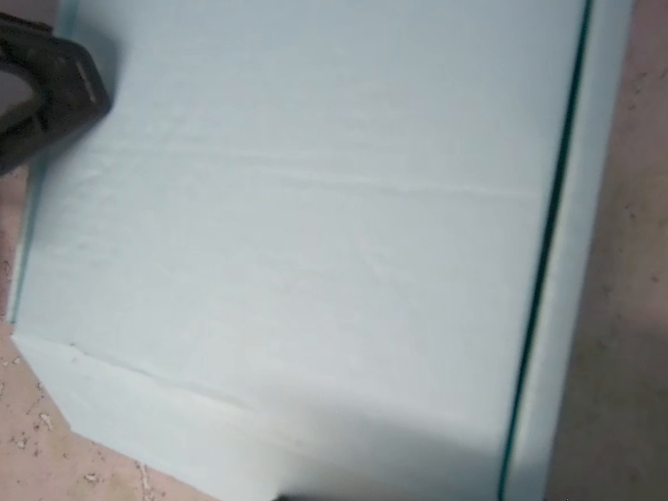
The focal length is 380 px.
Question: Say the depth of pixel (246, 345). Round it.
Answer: Roughly 0.09 m from the viewpoint.

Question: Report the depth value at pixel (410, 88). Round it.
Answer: Close to 0.08 m.

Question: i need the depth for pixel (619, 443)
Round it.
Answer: Roughly 0.08 m from the viewpoint.

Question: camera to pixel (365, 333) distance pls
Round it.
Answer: I'd estimate 0.07 m.

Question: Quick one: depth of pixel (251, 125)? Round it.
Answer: Approximately 0.10 m.

